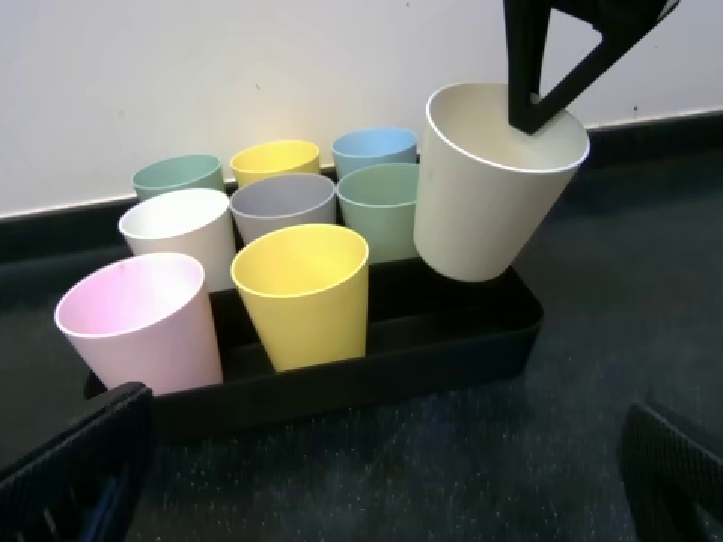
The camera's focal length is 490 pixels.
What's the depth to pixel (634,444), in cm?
8.5 cm

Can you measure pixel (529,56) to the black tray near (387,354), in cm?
16.5 cm

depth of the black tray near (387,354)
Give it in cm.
27.4 cm

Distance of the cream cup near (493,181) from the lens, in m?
0.217 m

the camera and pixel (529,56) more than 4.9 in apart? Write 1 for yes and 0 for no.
1

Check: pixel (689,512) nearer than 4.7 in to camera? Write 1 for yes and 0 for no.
1

